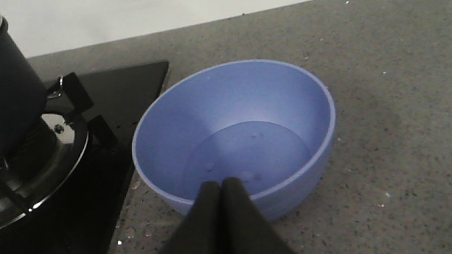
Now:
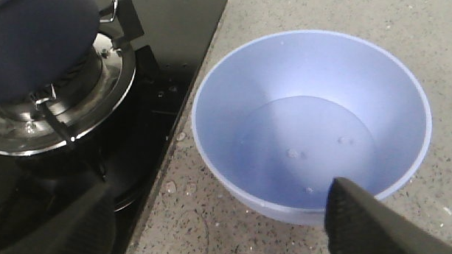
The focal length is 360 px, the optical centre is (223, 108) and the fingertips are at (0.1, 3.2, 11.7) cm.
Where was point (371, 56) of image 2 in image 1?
[283, 71]
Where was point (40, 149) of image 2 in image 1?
out of view
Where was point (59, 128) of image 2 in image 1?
[15, 198]
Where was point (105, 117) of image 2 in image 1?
[62, 182]
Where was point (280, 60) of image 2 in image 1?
[211, 93]
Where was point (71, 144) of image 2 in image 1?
[30, 214]
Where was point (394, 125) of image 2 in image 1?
[314, 123]
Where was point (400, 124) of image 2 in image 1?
[317, 120]
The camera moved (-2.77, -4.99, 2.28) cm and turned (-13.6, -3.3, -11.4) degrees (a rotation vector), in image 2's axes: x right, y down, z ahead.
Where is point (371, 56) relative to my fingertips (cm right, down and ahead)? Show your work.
In image 1: (283, 71)
Lens distortion: small
Corrected for the turn = (283, 71) rotated by (13.6, 3.3, 11.4) degrees = (324, -4)
Parallax in y = -4 − 56 = -60 px
Pixels from centre = -4 − 108 = -112 px
Depth = (focal length × move down − pixels from centre × move ahead) / parallax = (360 × (-4.99) − (-112) × 2.28) / (-60) = (-1796.4 − (-255.36)) / (-60) = -1541.04 / (-60) = 25.7 cm
Right of the camera = (x − centre x) × depth / focal length = (371 − 223) × 25.7 / 360 = 10.6 cm
Down from the camera = (y − centre y) × depth / focal length = (56 − 108) × 25.7 / 360 = -3.7 cm
From the fingertips = (right, down, depth) − fingertips = (10.6, -3.7, 25.7) − (0.1, 3.2, 11.7) = (10.5, -6.9, 14.0) cm
Between the fingers? no
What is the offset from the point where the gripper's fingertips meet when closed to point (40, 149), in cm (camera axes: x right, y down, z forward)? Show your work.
In image 1: out of view, so can't triangulate
Depth ≈ 31.7 cm
Right of the camera ≈ -15.9 cm
Down from the camera ≈ 3.6 cm
From the fingertips = (right, down, depth) − fingertips = (-15.9, 3.6, 31.7) − (0.1, 3.2, 11.7) = (-16.0, 0.4, 20.0) cm
Between the fingers? no
